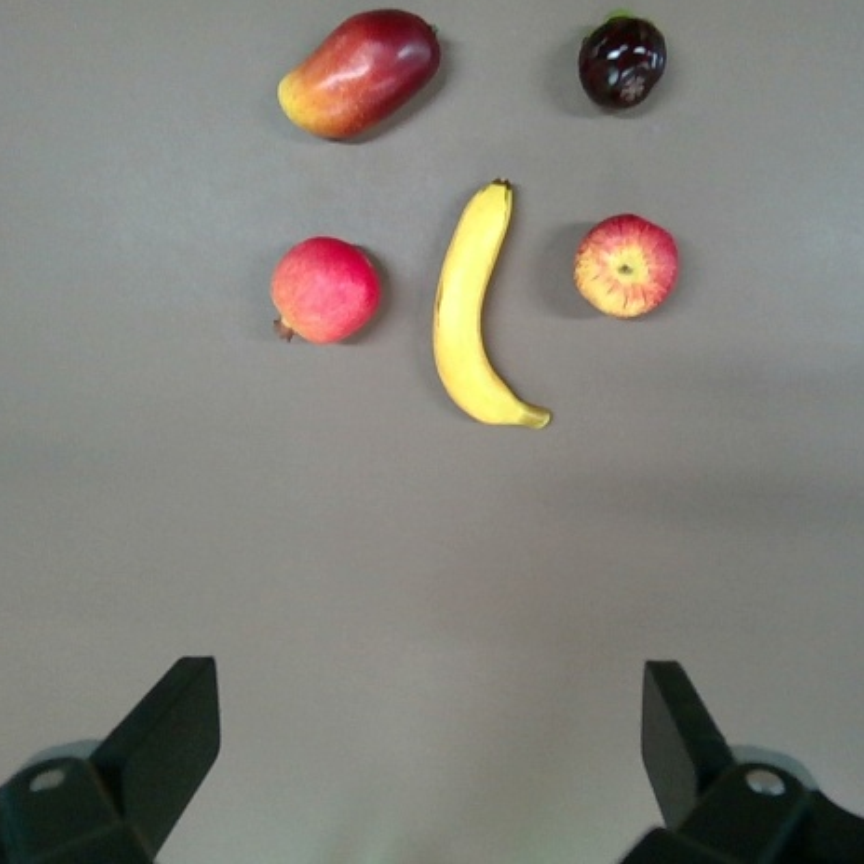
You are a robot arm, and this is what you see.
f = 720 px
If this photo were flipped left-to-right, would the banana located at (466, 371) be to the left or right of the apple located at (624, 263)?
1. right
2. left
1.
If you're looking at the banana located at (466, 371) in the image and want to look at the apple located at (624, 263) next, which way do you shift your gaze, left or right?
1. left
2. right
2.
